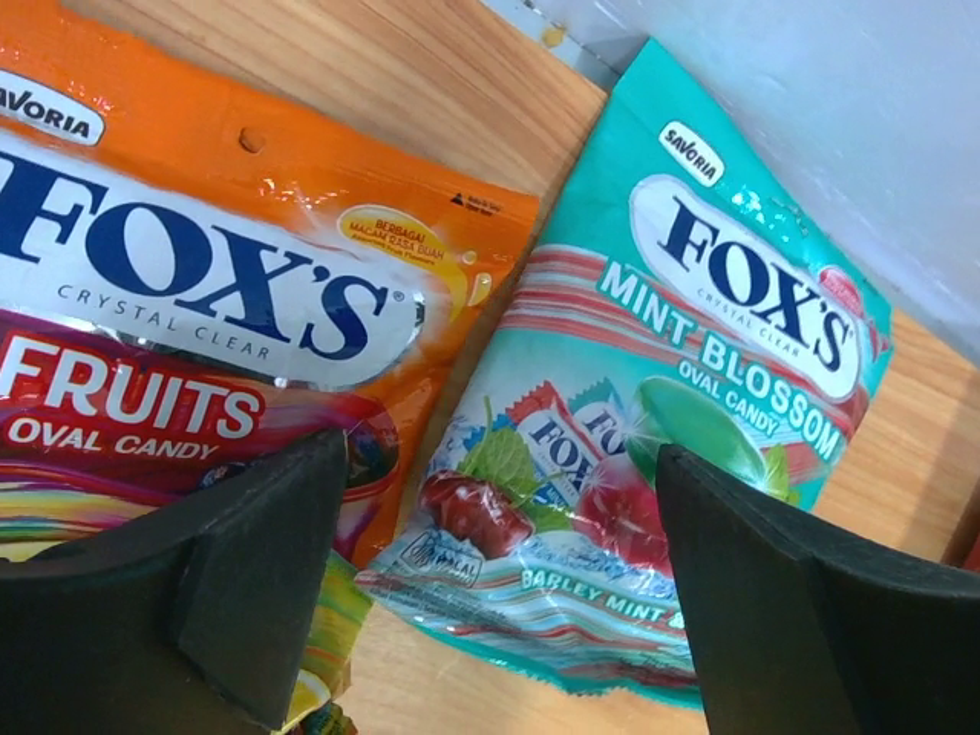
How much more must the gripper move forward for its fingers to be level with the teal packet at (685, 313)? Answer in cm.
~3.9 cm.
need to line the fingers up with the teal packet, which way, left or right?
Right.
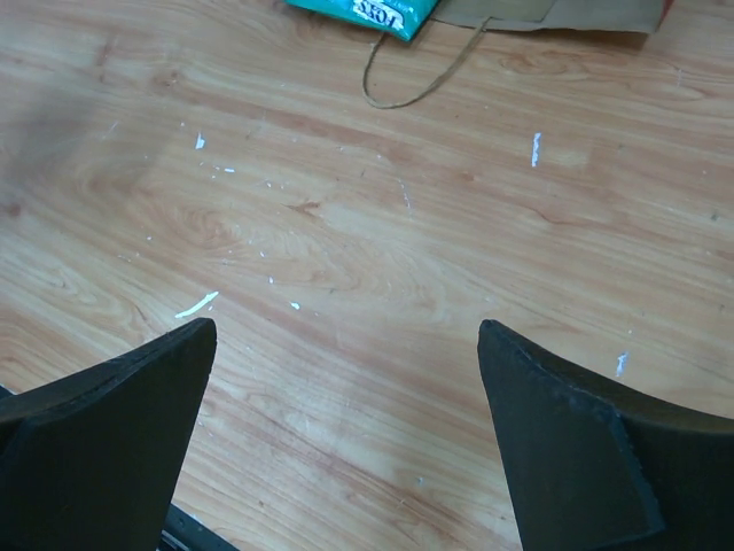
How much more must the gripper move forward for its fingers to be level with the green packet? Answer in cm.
~27.8 cm.
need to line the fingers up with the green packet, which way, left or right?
Right.
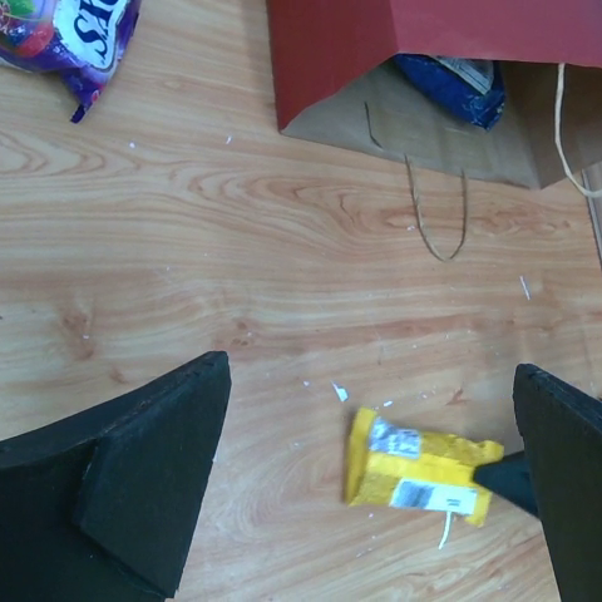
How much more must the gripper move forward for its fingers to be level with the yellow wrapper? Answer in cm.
~4.9 cm.
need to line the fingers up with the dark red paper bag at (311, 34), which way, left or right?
Left.
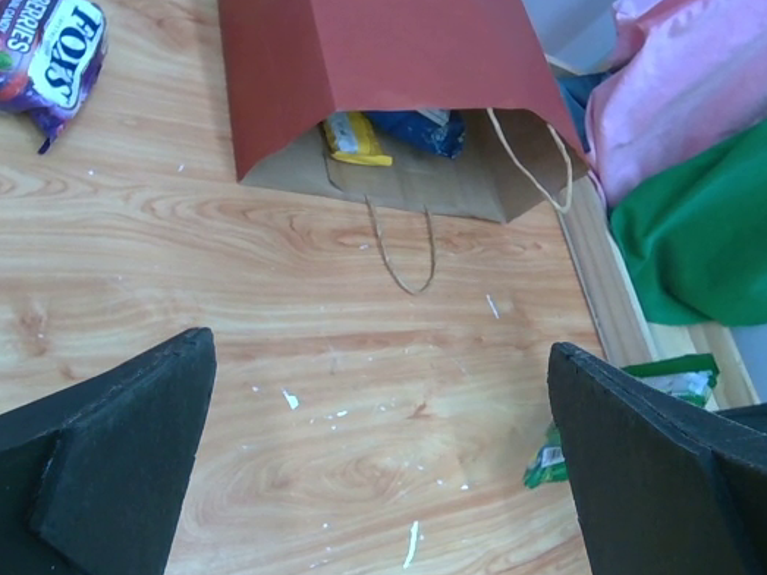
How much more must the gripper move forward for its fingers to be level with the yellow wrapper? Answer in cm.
~35.1 cm.
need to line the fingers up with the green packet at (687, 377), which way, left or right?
Right.
